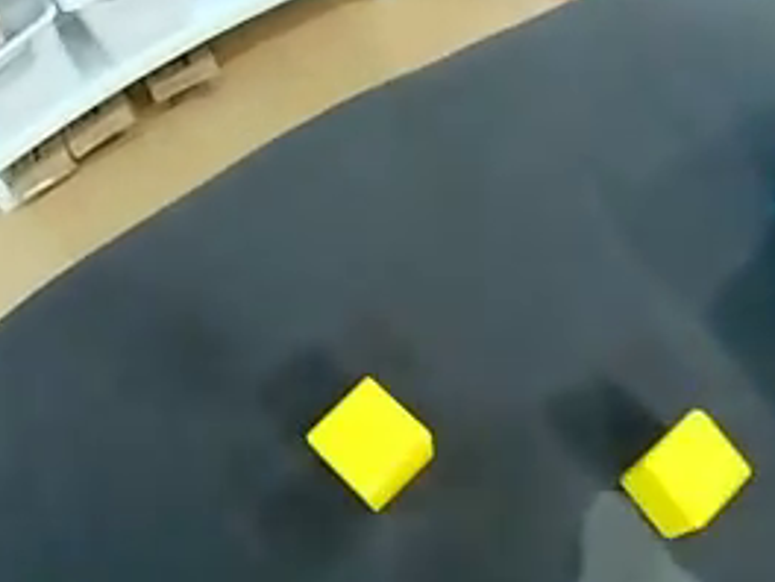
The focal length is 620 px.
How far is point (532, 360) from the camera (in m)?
0.233
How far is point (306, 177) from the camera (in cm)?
28.2
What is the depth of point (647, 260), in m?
0.240
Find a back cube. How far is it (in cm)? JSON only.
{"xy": [371, 445], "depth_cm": 20.2}
